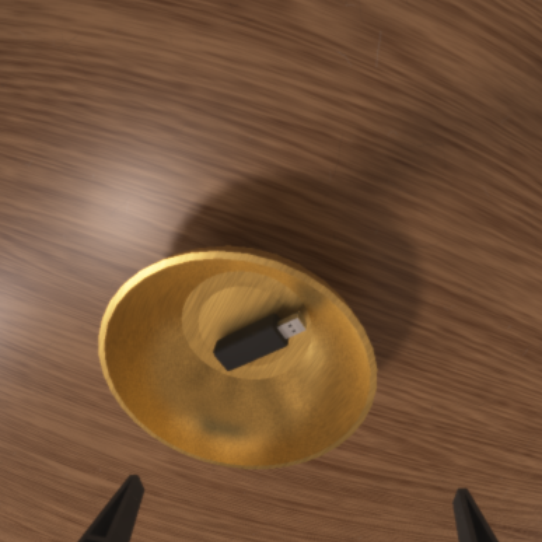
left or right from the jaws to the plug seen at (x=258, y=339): Left.
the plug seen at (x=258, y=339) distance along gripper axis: 9.6 cm.
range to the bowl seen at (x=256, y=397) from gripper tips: 12.2 cm.
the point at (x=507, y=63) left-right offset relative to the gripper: Right 8.2 cm.
